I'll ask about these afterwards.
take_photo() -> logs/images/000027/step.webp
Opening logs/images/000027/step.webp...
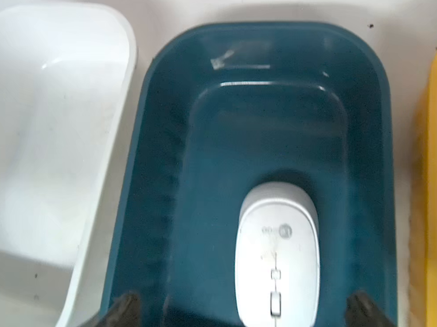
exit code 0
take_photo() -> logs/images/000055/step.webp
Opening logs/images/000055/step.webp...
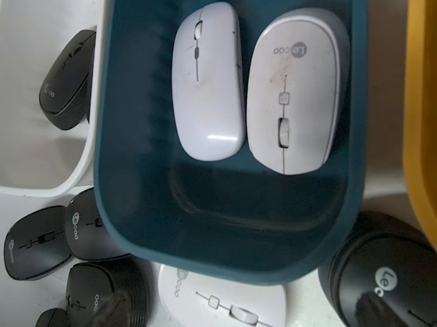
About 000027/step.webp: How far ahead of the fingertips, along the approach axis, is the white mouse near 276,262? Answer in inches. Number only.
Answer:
3.3
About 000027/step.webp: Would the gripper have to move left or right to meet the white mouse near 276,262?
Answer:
right
